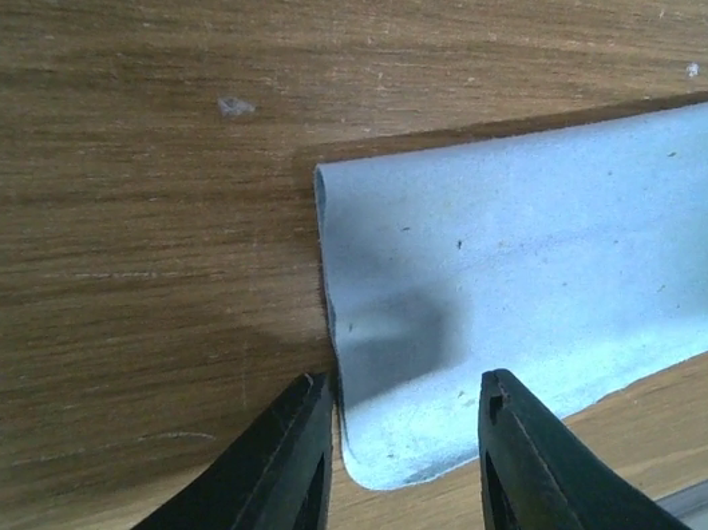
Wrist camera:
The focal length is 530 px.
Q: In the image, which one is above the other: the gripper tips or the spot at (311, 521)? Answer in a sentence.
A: The gripper tips appear above the spot at (311, 521) in the image.
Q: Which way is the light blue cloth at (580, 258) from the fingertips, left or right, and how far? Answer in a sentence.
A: Centering the tool tip on the light blue cloth at (580, 258) calls for a sideways translation of 1.4 in right.
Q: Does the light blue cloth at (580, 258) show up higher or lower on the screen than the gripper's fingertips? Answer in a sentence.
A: In the picture, the light blue cloth at (580, 258) appears higher than the gripper's fingertips.
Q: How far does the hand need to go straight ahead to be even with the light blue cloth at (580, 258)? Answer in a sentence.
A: Counting only the direction the gripper points, the light blue cloth at (580, 258) is ahead of the jaw tips by 0.9 in.
